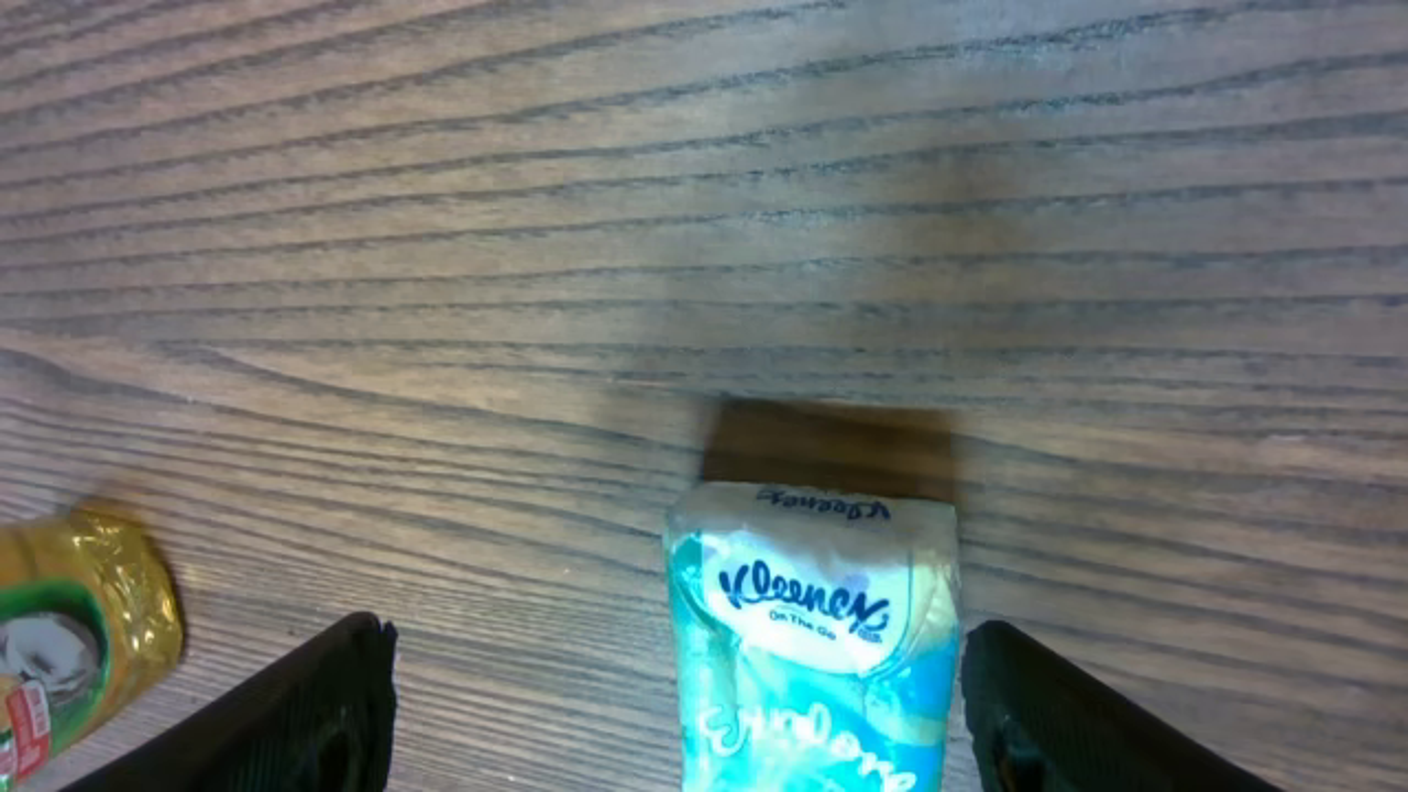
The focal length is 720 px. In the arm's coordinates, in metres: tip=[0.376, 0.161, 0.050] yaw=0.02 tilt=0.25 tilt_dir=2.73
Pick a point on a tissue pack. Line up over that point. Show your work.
Tissue pack: pixel (819, 641)
Going straight down, the gripper lands at: (740, 533)
Error right in the image ≈ 0.016 m
Error up in the image ≈ -0.016 m
Image right, in the arm's axes = (cos(yaw), sin(yaw)) = (cos(0.02), sin(0.02)) = (1.000, 0.020)
Image up, in the arm's axes = (-sin(yaw), cos(yaw)) = (-0.020, 1.000)
Move = error right · image right + error up · image up = 0.016 · (1.000, 0.020) + (-0.016) · (-0.020, 1.000) = (0.016, -0.016) m
Target = tip + move = (0.376, 0.161) + (0.016, -0.016) = (0.392, 0.145) m
Length of the move = √(0.016² + (-0.016)²) = 0.023 m
Lined up before the move (within 0.02 m)? 0.023 ≥ 0.02, so no
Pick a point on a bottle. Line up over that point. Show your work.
Bottle: pixel (67, 628)
Going straight down, the gripper lands at: (740, 533)
Error right in the image ≈ -0.171 m
Error up in the image ≈ -0.051 m
Image right, in the arm's axes = (cos(yaw), sin(yaw)) = (cos(0.02), sin(0.02)) = (1.000, 0.020)
Image up, in the arm's axes = (-sin(yaw), cos(yaw)) = (-0.020, 1.000)
Move = error right · image right + error up · image up = -0.171 · (1.000, 0.020) + (-0.051) · (-0.020, 1.000) = (-0.170, -0.054) m
Target = tip + move = (0.376, 0.161) + (-0.170, -0.054) = (0.206, 0.107) m
Length of the move = √((-0.170)² + (-0.054)²) = 0.178 m
Lined up before the move (within 0.02 m)? 0.178 ≥ 0.02, so no
